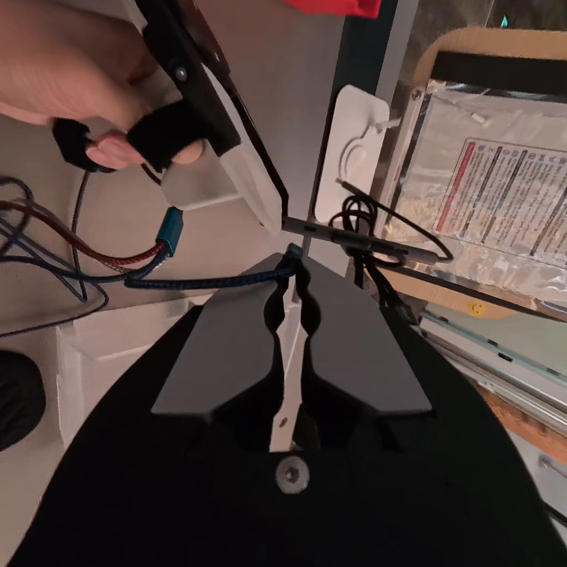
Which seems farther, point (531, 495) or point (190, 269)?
point (190, 269)

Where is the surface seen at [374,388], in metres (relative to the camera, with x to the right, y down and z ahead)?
(0.022, 0.025, 0.069)

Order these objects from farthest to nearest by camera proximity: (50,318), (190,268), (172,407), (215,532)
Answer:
(190,268) > (50,318) > (172,407) > (215,532)

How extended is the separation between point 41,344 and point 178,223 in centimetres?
24.9

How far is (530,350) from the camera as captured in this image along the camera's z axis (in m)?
3.385

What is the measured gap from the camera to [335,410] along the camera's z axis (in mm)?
69

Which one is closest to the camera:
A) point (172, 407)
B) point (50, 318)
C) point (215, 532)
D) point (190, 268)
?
point (215, 532)

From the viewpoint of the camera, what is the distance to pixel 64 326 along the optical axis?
0.329 metres

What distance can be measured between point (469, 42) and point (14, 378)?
619 millimetres

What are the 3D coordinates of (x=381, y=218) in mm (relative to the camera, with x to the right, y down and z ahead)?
(146, -96, 412)

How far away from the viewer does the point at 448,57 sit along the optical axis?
0.329 m

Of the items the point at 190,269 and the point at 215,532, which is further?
the point at 190,269

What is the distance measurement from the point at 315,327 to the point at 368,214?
0.135 m

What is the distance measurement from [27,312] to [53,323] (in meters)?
0.024

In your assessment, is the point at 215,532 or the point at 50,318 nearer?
the point at 215,532

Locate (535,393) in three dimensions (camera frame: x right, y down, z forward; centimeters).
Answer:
(337.9, 146.0, 370.7)

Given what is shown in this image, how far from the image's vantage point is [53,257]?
293mm

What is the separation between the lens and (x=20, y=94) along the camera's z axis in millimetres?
135

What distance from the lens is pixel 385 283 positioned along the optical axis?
7.21 inches

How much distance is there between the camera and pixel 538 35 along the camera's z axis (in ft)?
0.953

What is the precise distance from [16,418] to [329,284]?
39.5cm

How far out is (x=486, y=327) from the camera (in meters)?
3.713

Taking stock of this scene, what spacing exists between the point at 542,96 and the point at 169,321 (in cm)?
50.1
